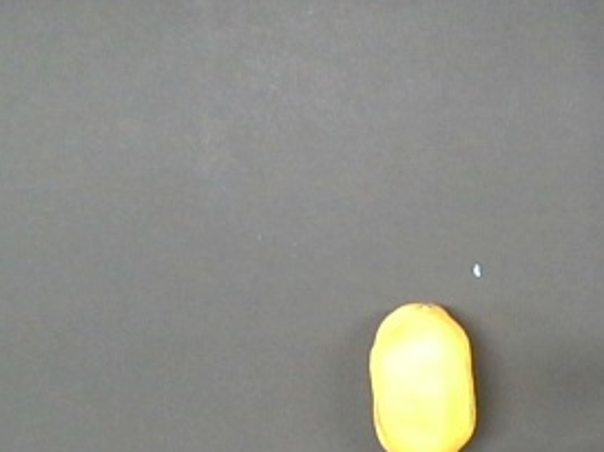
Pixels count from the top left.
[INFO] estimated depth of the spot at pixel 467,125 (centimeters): 48
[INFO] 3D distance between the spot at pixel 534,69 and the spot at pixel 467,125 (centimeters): 5
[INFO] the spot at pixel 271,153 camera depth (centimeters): 51
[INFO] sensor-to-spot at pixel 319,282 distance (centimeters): 51
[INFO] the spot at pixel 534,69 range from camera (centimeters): 47
